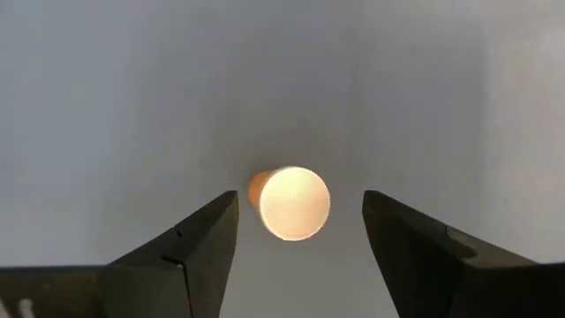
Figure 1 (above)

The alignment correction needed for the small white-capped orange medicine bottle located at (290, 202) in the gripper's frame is 0.7 cm to the left and 0.5 cm up.
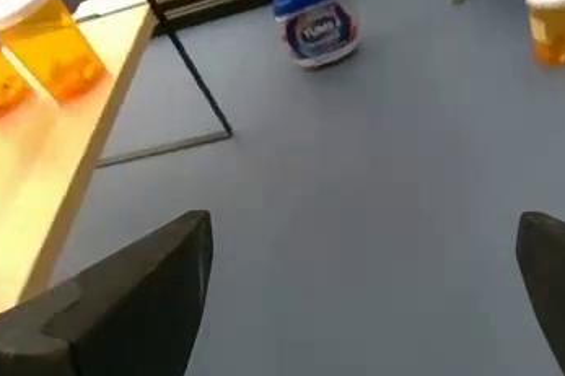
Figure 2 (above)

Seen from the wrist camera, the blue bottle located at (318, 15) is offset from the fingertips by 1.2 cm to the left.
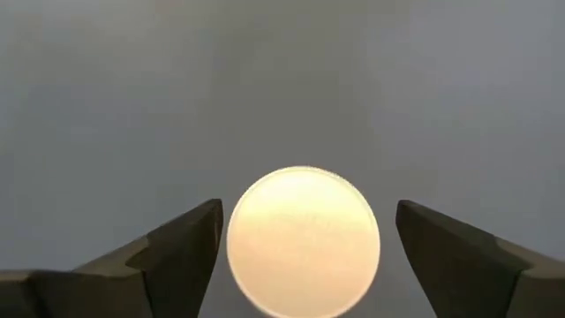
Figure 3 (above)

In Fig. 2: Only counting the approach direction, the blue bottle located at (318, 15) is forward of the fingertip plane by 40.0 cm.
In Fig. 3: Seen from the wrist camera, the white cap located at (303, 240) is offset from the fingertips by 0.5 cm to the left.
